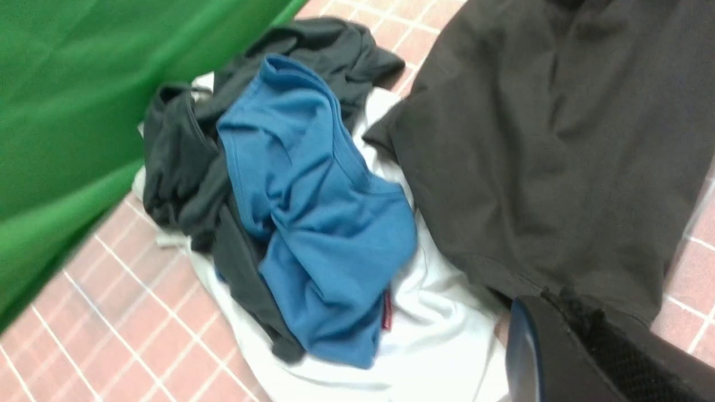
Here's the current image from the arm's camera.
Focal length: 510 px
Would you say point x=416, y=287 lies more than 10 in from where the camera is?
yes
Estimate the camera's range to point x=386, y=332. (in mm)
400 mm
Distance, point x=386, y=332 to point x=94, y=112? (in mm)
356 mm
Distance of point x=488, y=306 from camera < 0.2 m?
no
